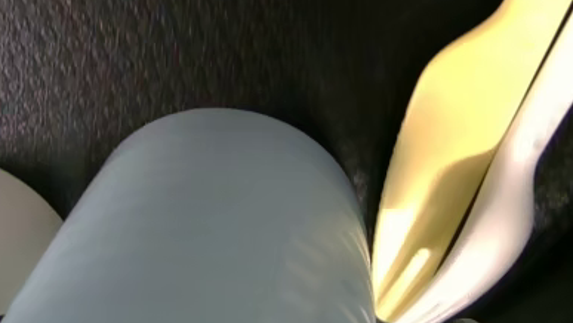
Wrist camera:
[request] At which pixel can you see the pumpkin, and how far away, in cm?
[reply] not in view
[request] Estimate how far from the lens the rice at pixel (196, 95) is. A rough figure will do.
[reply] not in the image
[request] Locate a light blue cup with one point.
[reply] (208, 288)
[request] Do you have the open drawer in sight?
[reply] nope
